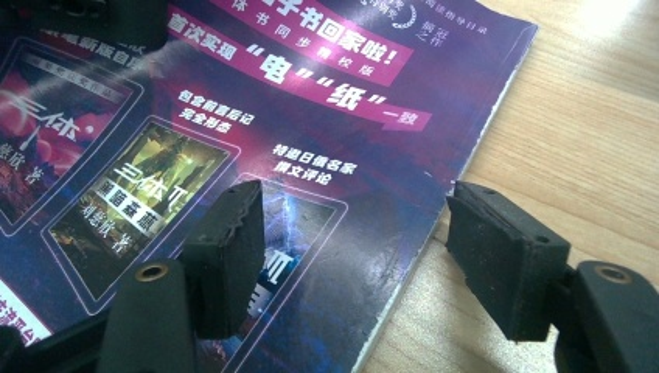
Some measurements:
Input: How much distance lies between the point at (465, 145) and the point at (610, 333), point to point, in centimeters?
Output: Around 6.2 cm
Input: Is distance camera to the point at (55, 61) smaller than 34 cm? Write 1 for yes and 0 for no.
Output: 1
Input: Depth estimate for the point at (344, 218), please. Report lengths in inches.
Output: Around 3.6 in
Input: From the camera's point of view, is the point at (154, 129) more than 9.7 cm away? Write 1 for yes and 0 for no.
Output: 1
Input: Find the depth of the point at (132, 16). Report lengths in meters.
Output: Around 0.114 m
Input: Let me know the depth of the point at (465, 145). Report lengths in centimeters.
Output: Around 10.0 cm
